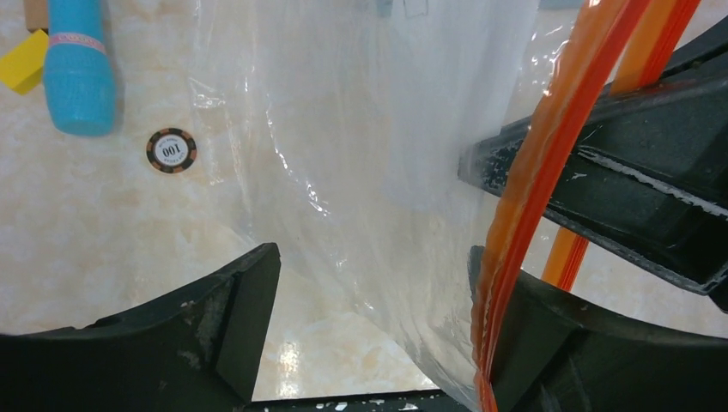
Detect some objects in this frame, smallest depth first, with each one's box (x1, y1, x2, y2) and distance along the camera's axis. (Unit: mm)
- blue bottle: [43, 0, 116, 136], 272 mm
- yellow block: [0, 30, 49, 94], 292 mm
- black poker chip: [146, 128, 197, 173], 318 mm

